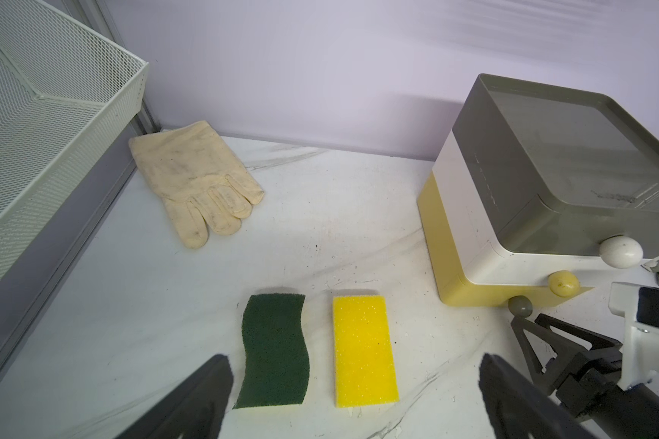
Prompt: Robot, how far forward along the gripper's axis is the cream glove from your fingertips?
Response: 0.338 metres.

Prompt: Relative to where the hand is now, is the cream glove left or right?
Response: Easy: left.

